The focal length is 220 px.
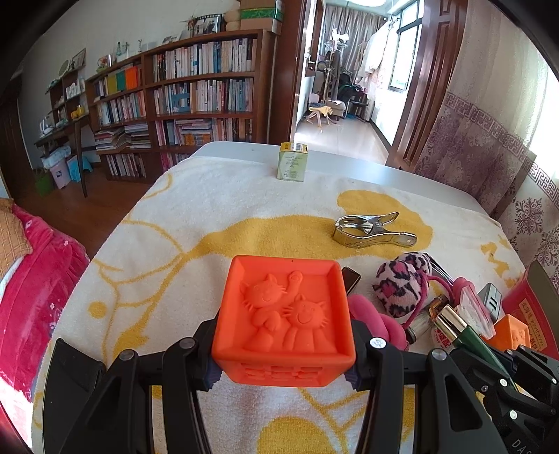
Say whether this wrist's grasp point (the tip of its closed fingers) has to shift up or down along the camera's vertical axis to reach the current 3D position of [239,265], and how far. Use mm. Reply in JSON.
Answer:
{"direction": "up", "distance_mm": 26}

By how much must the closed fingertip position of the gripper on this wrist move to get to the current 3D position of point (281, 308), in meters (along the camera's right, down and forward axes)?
(0.000, -0.009, -0.043)

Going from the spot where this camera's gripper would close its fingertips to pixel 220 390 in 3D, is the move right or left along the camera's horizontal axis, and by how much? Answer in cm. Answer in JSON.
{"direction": "left", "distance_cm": 4.5}

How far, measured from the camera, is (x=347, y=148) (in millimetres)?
2455

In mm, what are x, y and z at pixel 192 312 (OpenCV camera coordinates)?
(-78, 57, 168)

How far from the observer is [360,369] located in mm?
68

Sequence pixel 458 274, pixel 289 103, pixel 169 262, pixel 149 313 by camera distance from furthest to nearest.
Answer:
pixel 289 103 > pixel 458 274 > pixel 169 262 > pixel 149 313

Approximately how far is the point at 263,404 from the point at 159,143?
167.1 centimetres

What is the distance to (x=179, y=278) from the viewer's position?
19.1 cm

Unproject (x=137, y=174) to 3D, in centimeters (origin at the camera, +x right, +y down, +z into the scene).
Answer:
(-127.8, -62.9, 149.2)

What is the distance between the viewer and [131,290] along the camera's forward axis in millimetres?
171

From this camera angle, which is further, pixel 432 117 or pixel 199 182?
pixel 432 117

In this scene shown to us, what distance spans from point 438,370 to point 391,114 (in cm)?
378.0

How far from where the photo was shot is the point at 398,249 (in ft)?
0.82

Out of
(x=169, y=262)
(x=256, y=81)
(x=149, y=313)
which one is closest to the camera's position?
(x=149, y=313)

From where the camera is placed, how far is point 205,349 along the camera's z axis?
2.91 inches

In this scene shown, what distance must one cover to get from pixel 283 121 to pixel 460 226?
123.4 cm

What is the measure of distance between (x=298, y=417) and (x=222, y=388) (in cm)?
5.9

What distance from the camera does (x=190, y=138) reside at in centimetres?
122.4

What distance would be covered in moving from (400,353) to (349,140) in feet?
10.42

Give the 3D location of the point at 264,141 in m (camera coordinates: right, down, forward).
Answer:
(-0.119, -0.678, 1.279)

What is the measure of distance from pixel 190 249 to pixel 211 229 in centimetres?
3.7

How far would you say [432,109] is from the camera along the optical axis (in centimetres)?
72.1

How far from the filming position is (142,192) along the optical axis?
142.8cm

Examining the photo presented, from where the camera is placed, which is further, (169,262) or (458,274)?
(458,274)

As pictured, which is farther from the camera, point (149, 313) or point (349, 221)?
point (349, 221)

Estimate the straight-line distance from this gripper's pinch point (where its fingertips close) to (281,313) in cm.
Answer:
4.5
